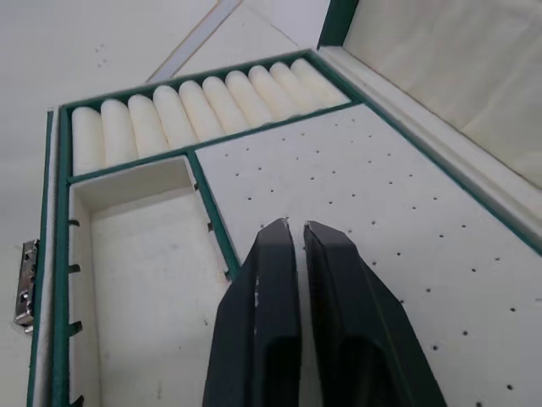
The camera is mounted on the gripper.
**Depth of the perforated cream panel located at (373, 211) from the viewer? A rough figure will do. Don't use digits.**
One hundred twenty-two millimetres.

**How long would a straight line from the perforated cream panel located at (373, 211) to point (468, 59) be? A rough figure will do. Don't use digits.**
Ninety-four millimetres.

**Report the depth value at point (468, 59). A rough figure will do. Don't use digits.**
One hundred fifty-two millimetres.

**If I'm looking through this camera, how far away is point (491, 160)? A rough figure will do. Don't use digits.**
One hundred forty-four millimetres.

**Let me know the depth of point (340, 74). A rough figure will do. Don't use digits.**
One hundred ninety-five millimetres.

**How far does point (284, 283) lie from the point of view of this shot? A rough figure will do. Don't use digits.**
Sixty-six millimetres.

